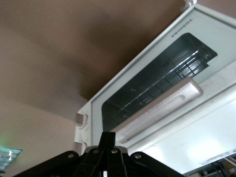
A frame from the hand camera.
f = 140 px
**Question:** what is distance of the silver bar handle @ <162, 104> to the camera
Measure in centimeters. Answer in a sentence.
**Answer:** From the lens, the silver bar handle @ <162, 104> is about 16.6 cm away.

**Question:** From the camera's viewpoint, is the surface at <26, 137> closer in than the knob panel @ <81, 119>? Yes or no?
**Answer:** no

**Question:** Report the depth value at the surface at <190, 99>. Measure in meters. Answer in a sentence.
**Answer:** From the viewpoint of this photo, the surface at <190, 99> is 0.164 m away.

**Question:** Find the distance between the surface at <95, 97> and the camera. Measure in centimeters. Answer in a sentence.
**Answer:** Along the camera's viewing axis, the surface at <95, 97> is 35.3 cm out.

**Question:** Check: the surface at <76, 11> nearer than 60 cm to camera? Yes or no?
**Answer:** yes

